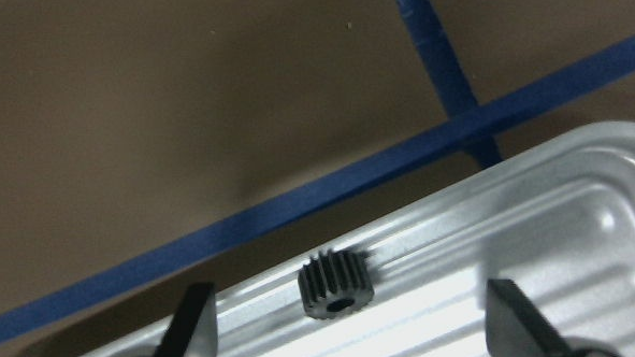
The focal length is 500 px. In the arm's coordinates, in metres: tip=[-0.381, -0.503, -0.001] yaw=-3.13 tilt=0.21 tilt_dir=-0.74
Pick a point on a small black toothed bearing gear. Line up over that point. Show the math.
Small black toothed bearing gear: pixel (334, 282)
Going straight down, the gripper lands at: (348, 298)
Error right in the picture ≈ -0.003 m
Error up in the picture ≈ 0.008 m
Picture right, in the arm's axes = (cos(yaw), sin(yaw)) = (cos(-3.13), sin(-3.13)) = (-1.000, -0.012)
Picture up, in the arm's axes = (-sin(yaw), cos(yaw)) = (0.012, -1.000)
Move = error right × picture right + error up × picture up = -0.003 × (-1.000, -0.012) + 0.008 × (0.012, -1.000) = (0.003, -0.008) m
New position = tip + move = (-0.381, -0.503) + (0.003, -0.008) = (-0.378, -0.511) m
Distance to move = √(0.003² + (-0.008)²) = 0.009 m
Lined up before moving (within 0.02 m)? 0.009 < 0.02, so yes
